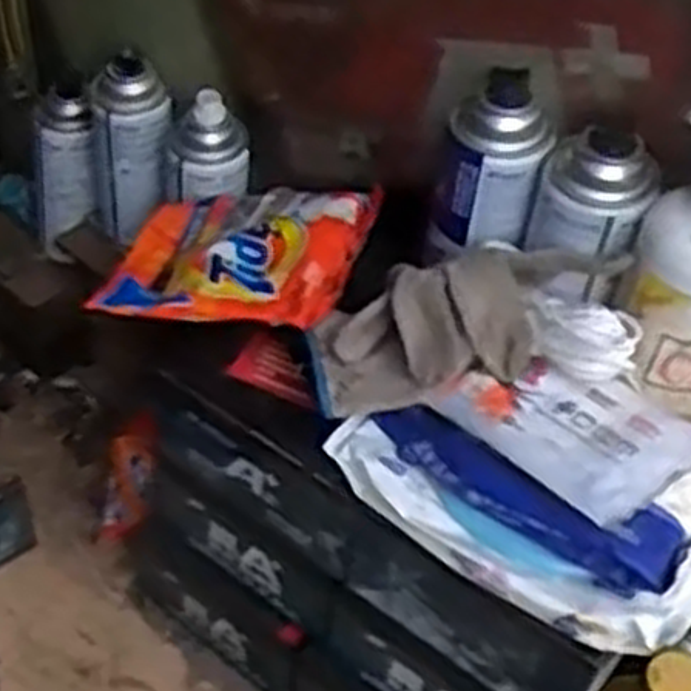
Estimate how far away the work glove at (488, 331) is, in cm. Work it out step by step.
Edges: (307, 343), (630, 264)
Physical span ≈ 18.1 cm
Span in pixels = √((630 - 307)² + (343 - 264)²) = 333 px
Focal length ≈ 1200 px
Depth = focal length × physical span / span in pixels = 1200 × 18.1 / 333 = 65.2 cm
